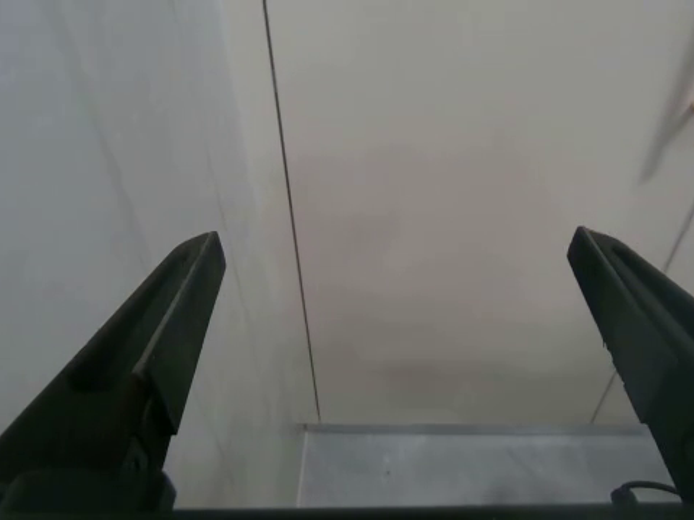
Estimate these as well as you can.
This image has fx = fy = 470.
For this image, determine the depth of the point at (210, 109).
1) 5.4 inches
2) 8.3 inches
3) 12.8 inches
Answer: 3) 12.8 inches
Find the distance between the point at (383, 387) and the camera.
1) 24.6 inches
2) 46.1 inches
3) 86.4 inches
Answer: 1) 24.6 inches
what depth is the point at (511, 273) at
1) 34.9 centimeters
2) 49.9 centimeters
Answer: 2) 49.9 centimeters
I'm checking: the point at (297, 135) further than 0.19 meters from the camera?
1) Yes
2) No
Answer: 1) Yes
